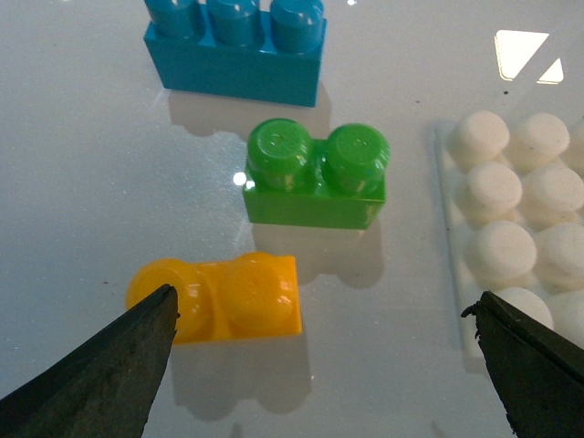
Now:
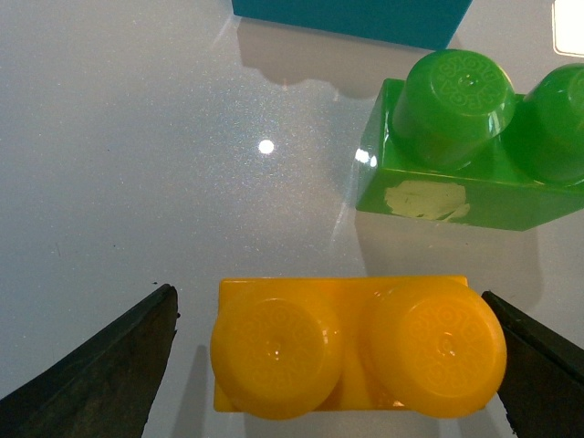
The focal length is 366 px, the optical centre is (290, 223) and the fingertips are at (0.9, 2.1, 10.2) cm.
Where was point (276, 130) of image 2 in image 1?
[198, 167]
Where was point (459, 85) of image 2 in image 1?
[273, 140]
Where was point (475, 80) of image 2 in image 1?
[283, 137]
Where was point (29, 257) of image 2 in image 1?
out of view
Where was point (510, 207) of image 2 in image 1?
[341, 213]
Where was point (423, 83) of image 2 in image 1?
[254, 140]
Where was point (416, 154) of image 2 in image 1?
[265, 181]
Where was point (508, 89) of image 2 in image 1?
[305, 140]
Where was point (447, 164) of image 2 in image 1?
[281, 187]
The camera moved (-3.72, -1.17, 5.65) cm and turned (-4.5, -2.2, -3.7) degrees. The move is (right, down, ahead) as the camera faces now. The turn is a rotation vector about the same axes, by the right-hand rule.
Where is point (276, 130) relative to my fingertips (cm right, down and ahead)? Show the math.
In image 1: (198, 167)
Lens distortion: small
Without the rotation = (198, 167) rotated by (4.5, 2.2, 3.7) degrees = (216, 132)
Parallax in x = 216 - 276 = -60 px
Pixels from centre = 216 - 290 = -74 px
Depth = (focal length * move right - pixels from centre * move ahead) / parallax = (366 * (-3.72) - (-74) * 5.65) / (-60) = (-1361.52 - (-418.1)) / (-60) = -943.42 / (-60) = 15.7 cm
Right of the camera = (x - centre x) * depth / focal length = (276 - 290) * 15.7 / 366 = -0.6 cm
Down from the camera = (y - centre y) * depth / focal length = (130 - 223) * 15.7 / 366 = -4.0 cm
From the fingertips = (right, down, depth) - fingertips = (-0.6, -4.0, 15.7) - (0.9, 2.1, 10.2) = (-1.5, -6.1, 5.5) cm
Is that point where the fingertips would close? no
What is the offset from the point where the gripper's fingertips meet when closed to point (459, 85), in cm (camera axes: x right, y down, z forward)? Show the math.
In image 1: (273, 140)
Lens distortion: small
Without the rotation = (273, 140) rotated by (4.5, 2.2, 3.7) degrees = (293, 109)
Parallax in x = 293 - 459 = -166 px
Pixels from centre = 293 - 290 = 3 px
Depth = (focal length * move right - pixels from centre * move ahead) / parallax = (366 * (-3.72) - 3 * 5.65) / (-166) = (-1361.52 - 16.95) / (-166) = -1378.47 / (-166) = 8.3 cm
Right of the camera = (x - centre x) * depth / focal length = (459 - 290) * 8.3 / 366 = 3.8 cm
Down from the camera = (y - centre y) * depth / focal length = (85 - 223) * 8.3 / 366 = -3.1 cm
From the fingertips = (right, down, depth) - fingertips = (3.8, -3.1, 8.3) - (0.9, 2.1, 10.2) = (2.9, -5.2, -1.9) cm
Is that point where the fingertips would close? no
